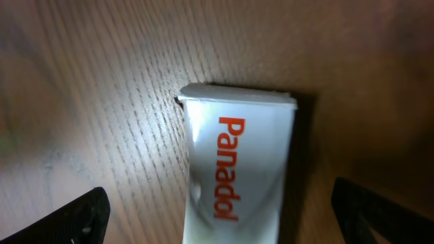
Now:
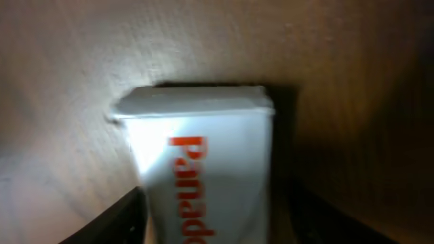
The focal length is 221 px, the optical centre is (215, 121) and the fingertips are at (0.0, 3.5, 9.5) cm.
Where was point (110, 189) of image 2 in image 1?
[146, 180]
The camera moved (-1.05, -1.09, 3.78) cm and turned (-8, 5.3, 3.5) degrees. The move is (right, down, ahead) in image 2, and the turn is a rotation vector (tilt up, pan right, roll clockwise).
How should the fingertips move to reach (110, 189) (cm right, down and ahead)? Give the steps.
In image 1: (146, 180)
Lens distortion: small
Without the rotation = (146, 180) rotated by (8, -5.3, -3.5) degrees = (128, 154)
Disparity in y = 154 - 189 = -35 px
Pixels from centre = 154 - 121 = 33 px
Depth = (focal length × move down - pixels from centre × move ahead) / disparity = (221 × (-1.09) - 33 × 3.78) / (-35) = (-240.89 - 124.74) / (-35) = -365.63 / (-35) = 10.4 cm
Right of the camera = (x - centre x) × depth / focal length = (110 - 215) × 10.4 / 221 = -4.9 cm
Down from the camera = (y - centre y) × depth / focal length = (189 - 121) × 10.4 / 221 = 3.2 cm
From the fingertips = (right, down, depth) - fingertips = (-4.9, 3.2, 10.4) - (0.0, 3.5, 9.5) = (-4.9, -0.3, 0.9) cm
Would closing now pinch that exact spot? maybe
